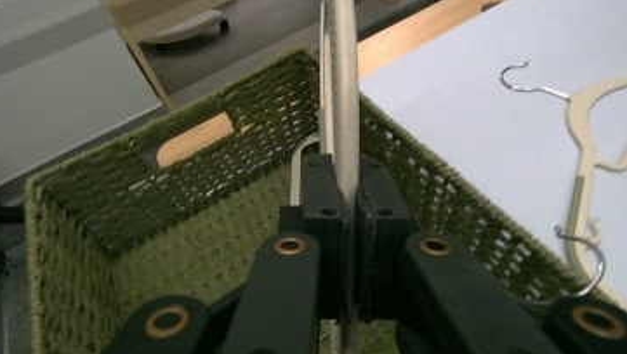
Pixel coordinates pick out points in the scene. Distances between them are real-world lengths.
(1) Quick check: how far is point column 494, row 226 from point column 195, row 110? No need to be exact.
Solution: Roughly 24 cm.
(2) Find the distance between point column 370, row 61 and the camera. No need to be exact.
Solution: Roughly 54 cm.
(3) delta depth point column 35, row 6 vs point column 65, row 353? No need to be exact.
Solution: Roughly 82 cm.
(4) how about point column 129, row 7, is it farther than 80 cm from the camera
Return a boolean.
Solution: True
(5) Need the camera-distance difference: point column 195, row 110 minus point column 452, row 252. No need to be exact.
Solution: Roughly 25 cm.
